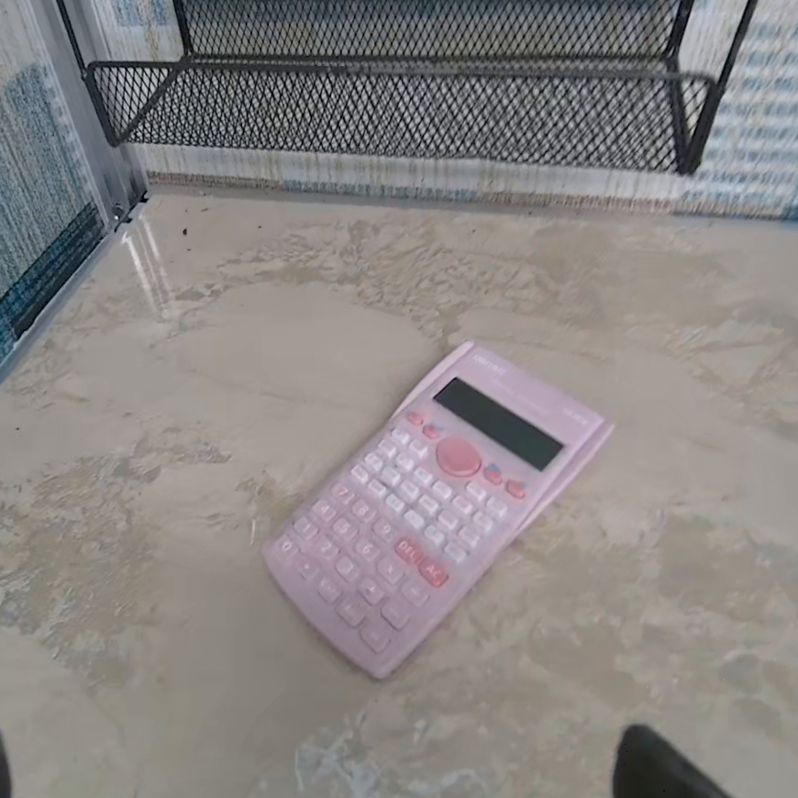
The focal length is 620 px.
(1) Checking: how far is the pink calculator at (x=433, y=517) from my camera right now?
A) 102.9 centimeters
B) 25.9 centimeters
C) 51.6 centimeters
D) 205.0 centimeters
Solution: B
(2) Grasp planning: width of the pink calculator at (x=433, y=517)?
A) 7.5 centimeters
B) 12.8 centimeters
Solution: A
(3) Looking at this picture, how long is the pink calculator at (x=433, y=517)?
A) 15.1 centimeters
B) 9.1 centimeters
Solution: A
